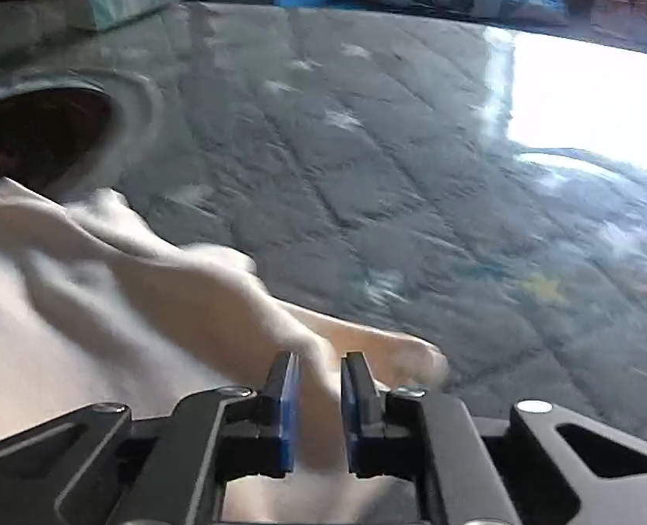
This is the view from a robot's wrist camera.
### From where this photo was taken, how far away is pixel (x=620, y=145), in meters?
It's about 0.347 m away.

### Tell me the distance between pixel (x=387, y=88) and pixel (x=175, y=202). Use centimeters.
Approximately 19.1 cm.

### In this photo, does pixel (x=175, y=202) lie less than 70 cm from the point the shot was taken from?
Yes

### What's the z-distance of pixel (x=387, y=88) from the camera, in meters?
The camera is 0.421 m from pixel (x=387, y=88).

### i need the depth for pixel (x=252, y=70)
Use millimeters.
Somewhere near 462 mm.

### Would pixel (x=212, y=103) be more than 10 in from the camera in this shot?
Yes

